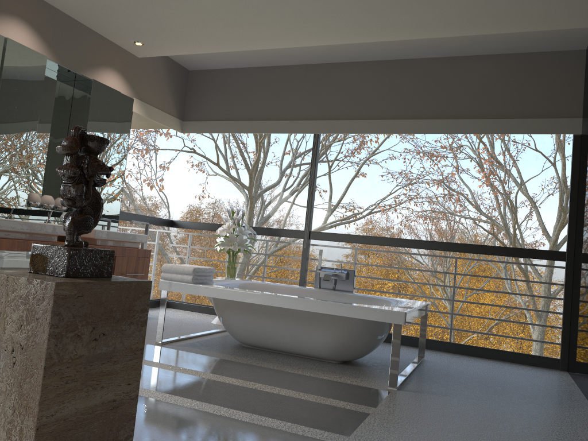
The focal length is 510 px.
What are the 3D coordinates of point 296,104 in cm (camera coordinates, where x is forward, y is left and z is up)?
(587, -3, 128)

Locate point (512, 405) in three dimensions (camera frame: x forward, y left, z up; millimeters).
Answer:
(3197, -1372, -1195)

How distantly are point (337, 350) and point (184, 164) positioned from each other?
6.07 meters

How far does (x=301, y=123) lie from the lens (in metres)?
5.81

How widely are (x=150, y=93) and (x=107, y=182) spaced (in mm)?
1225

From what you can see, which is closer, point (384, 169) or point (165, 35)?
point (165, 35)

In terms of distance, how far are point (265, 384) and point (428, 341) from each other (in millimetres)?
2487

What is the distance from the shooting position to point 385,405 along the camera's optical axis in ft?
9.59

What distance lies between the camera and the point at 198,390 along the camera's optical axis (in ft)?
9.34

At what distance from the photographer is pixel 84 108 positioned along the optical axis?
4.97m

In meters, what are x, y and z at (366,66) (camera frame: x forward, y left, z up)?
(5.60, -0.79, 1.63)

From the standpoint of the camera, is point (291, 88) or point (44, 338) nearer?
point (44, 338)

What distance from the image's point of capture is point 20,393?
3.55 feet

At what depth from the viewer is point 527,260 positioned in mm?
17301

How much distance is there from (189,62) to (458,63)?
10.3ft

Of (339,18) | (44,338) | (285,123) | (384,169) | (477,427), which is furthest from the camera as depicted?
(384,169)

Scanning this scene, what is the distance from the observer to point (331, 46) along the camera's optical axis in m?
5.31

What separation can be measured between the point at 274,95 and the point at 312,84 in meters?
0.48

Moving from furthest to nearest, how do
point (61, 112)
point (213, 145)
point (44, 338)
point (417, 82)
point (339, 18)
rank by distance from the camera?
1. point (213, 145)
2. point (417, 82)
3. point (61, 112)
4. point (339, 18)
5. point (44, 338)

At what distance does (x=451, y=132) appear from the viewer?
5171 mm

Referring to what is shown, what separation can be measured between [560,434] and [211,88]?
5.16 m

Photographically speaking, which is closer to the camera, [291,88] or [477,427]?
[477,427]

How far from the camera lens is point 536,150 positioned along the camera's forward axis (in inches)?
630
